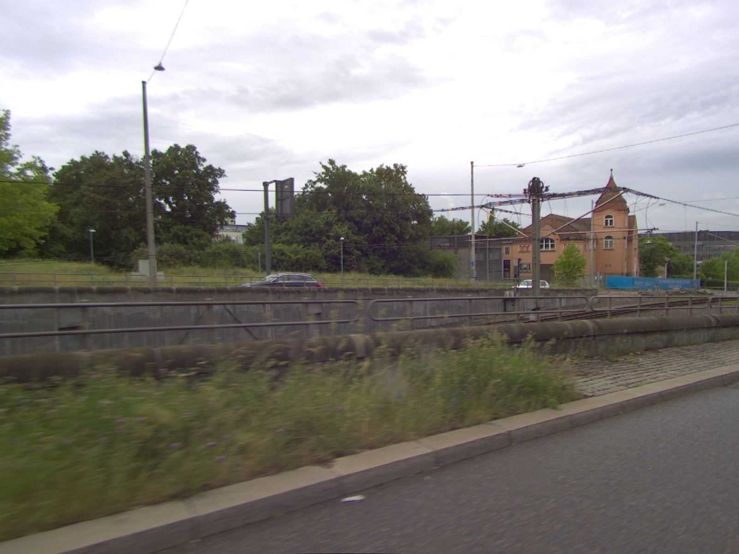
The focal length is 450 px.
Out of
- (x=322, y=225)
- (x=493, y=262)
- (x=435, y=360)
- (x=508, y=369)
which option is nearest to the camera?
(x=435, y=360)

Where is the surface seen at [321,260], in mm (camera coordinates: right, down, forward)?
(-5242, -1751, 48946)

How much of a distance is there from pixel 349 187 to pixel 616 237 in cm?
5234

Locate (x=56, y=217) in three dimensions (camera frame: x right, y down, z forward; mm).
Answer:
(-34309, -6250, 48425)

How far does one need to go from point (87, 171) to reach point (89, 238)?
6.99 m

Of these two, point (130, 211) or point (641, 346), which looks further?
point (130, 211)

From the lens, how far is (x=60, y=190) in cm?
4794

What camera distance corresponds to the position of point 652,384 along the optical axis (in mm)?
6080

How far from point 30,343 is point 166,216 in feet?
104

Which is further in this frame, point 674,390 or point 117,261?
point 117,261

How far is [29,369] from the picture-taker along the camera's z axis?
47.1 ft

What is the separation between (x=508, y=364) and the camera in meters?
5.66

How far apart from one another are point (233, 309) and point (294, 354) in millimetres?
14849

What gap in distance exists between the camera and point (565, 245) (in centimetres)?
6223

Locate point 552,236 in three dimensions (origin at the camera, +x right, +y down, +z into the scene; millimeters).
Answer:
(29892, -6357, 76058)

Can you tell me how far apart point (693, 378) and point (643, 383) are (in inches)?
48.8

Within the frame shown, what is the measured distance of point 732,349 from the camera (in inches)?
362

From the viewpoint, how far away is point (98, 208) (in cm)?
4475

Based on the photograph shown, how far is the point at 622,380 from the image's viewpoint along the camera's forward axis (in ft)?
20.4

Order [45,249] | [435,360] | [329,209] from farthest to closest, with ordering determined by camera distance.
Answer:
1. [329,209]
2. [45,249]
3. [435,360]

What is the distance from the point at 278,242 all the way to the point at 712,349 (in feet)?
139

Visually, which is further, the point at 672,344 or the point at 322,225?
the point at 322,225

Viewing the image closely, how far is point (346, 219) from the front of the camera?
53.9 m
